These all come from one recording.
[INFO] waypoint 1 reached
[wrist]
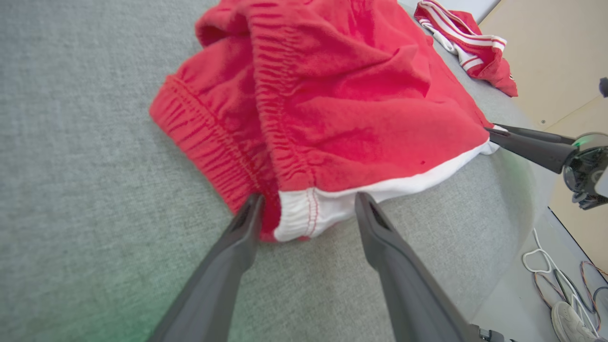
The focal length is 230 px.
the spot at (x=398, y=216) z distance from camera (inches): 5.3
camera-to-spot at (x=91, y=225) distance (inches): 2.6
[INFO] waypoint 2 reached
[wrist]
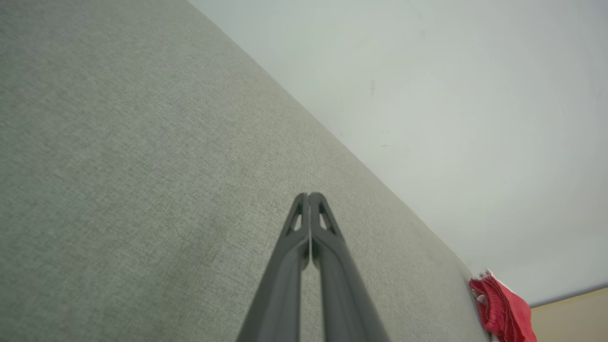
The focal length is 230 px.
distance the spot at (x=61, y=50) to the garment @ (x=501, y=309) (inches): 24.7
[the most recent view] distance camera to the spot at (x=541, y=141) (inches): 22.6
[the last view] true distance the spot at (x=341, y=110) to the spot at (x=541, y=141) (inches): 20.9
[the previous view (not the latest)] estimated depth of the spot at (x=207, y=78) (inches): 3.6
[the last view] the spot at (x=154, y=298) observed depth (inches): 4.3
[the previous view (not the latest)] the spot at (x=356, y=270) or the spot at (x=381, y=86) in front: spot at (x=356, y=270)
